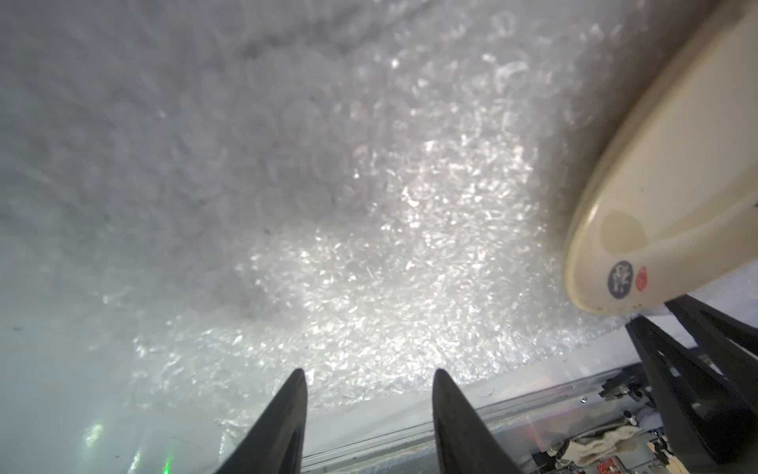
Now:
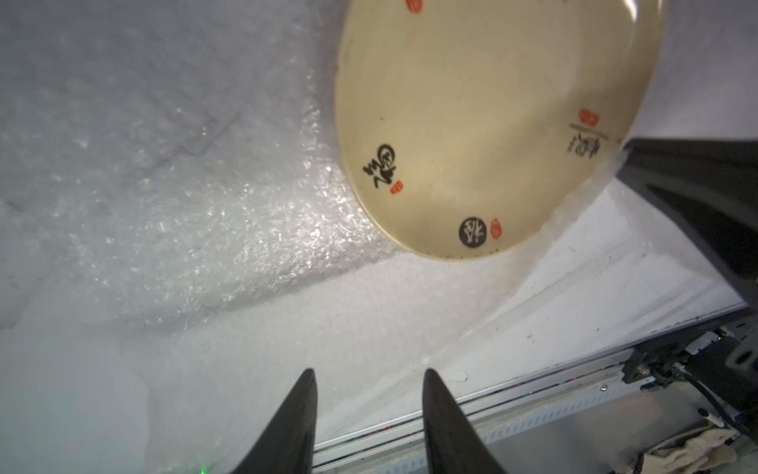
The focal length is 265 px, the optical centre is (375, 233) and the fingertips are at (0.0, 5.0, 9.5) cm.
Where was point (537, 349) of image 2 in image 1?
[563, 370]
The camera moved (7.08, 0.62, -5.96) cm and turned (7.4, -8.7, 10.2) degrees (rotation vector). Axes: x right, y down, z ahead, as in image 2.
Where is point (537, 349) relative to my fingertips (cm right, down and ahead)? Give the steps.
In image 1: (563, 370)
Lens distortion: small
Corrected for the turn = (563, 370) rotated by (-7.4, 8.7, -10.2) degrees = (682, 393)
Parallax in x = 682 - 537 = 145 px
Pixels from centre = 682 - 375 = 307 px
Depth = (focal length * move right - pixels from centre * move ahead) / parallax = (265 * 7.08 - 307 * (-5.96)) / 145 = (1876.2 - (-1829.72)) / 145 = 3705.92 / 145 = 25.6 cm
Right of the camera: about 15.6 cm
Down from the camera: about 10.5 cm
From the fingertips = (right, down, depth) - fingertips = (15.6, 10.5, 25.6) - (0.0, 5.0, 9.5) = (15.6, 5.5, 16.1) cm
Between the fingers? no
